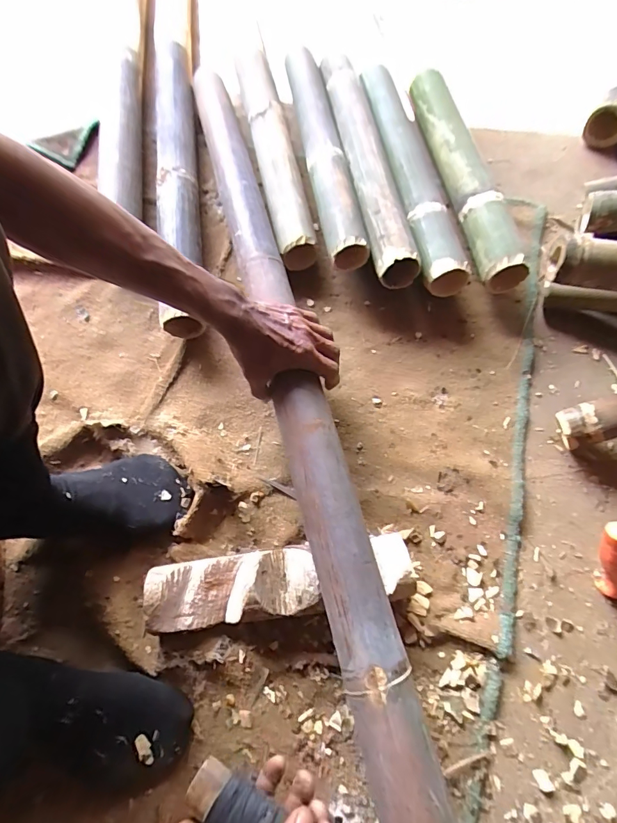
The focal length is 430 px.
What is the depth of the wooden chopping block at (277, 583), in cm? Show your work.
Edge pixels: (143, 602), (412, 562)
Real size ≈ 32.1 cm
Apparent size = √((412 − 143)² + (602 − 562)²) = 272 px
Distance = focal length × real size / apparent size = 430 × 32.1 / 272 = 50.7 cm
